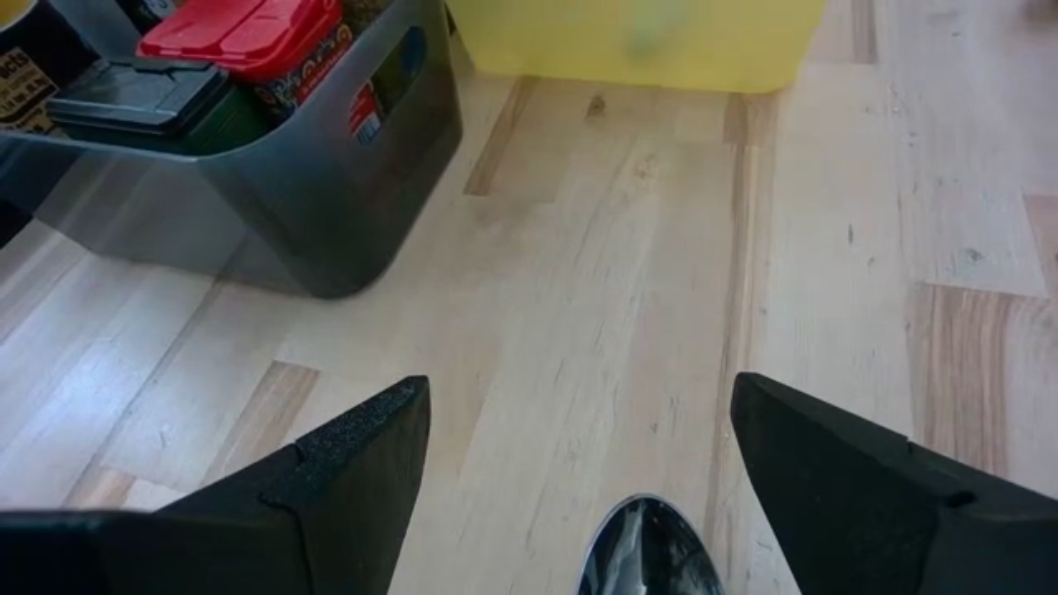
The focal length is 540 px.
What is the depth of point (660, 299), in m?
0.196
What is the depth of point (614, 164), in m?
0.238
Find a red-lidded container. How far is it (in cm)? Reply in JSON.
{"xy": [273, 40], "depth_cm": 17.1}
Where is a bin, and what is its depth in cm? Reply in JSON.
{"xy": [691, 43], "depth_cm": 24.5}
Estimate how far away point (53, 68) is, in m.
0.192
